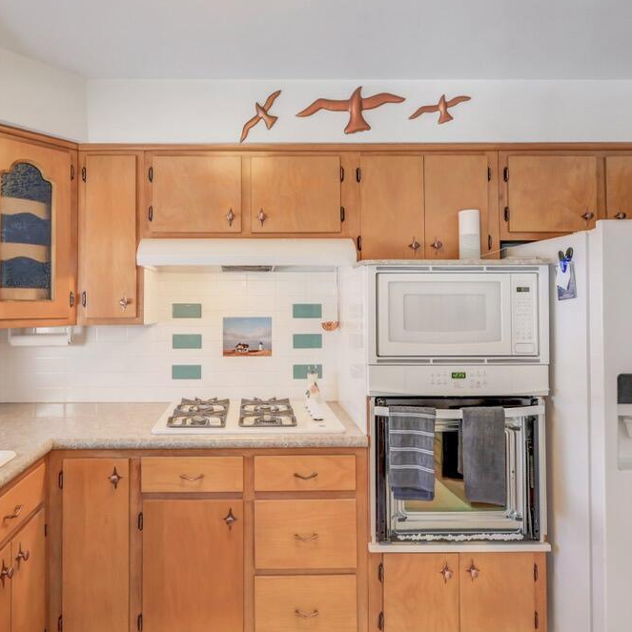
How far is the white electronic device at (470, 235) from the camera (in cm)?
205.0
